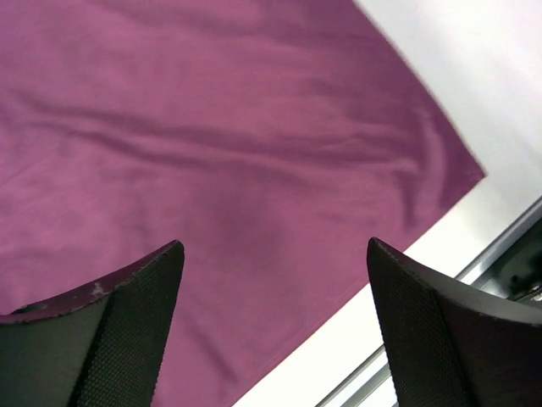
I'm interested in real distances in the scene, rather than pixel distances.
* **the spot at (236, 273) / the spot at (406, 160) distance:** 0.160 m.
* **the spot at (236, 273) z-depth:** 0.252 m.
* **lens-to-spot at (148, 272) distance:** 0.111 m.
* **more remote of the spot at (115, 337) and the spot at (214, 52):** The spot at (214, 52).
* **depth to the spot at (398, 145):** 0.262 m.
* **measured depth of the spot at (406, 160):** 0.263 m.
